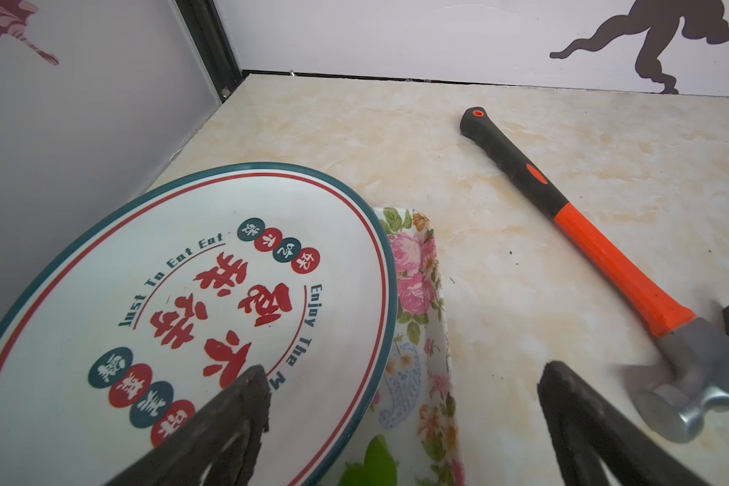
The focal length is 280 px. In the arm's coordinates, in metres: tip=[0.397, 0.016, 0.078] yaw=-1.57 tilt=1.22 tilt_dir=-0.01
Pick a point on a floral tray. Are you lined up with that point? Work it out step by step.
Floral tray: at (402, 448)
Going straight down, the gripper lands at: (399, 417)
Error right in the picture ≈ 0.002 m
Error up in the picture ≈ -0.011 m
Picture right, in the arm's axes = (cos(yaw), sin(yaw)) = (cos(-1.57), sin(-1.57)) = (0.001, -1.000)
Picture up, in the arm's axes = (-sin(yaw), cos(yaw)) = (1.000, 0.001)
Move = error right × picture right + error up × picture up = 0.002 × (0.001, -1.000) + (-0.011) × (1.000, 0.001) = (-0.011, -0.002) m
Goal = tip + move = (0.397, 0.016) + (-0.011, -0.002) = (0.386, 0.014) m
Distance to move = √((-0.011)² + (-0.002)²) = 0.011 m
Lined up (within 0.02 m)? 0.011 < 0.02, so yes
